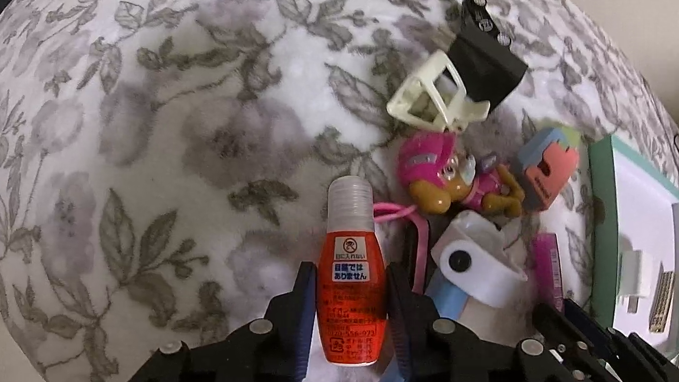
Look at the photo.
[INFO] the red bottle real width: 2.5 centimetres
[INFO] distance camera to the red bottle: 10.7 centimetres
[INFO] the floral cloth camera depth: 14.9 centimetres
